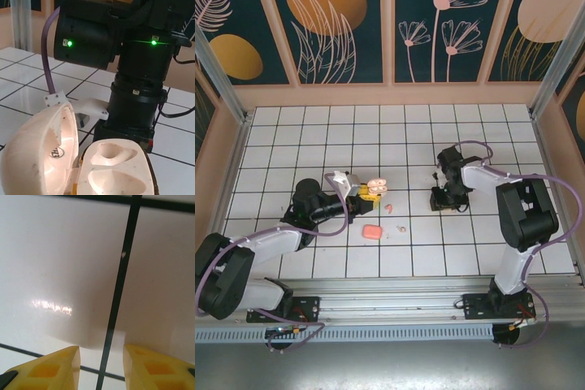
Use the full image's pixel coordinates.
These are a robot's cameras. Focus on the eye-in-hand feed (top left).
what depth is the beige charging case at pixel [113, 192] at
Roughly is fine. 7 cm
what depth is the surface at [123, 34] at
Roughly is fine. 28 cm
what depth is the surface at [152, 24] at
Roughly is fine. 25 cm
